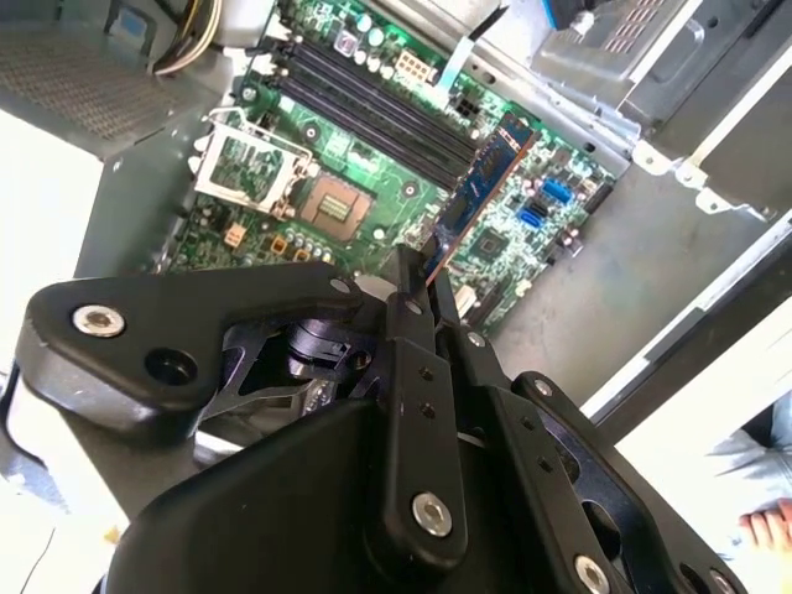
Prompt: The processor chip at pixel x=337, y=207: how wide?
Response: Probably around 4.1 cm.

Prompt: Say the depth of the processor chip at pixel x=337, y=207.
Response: 34.2 cm from the camera.

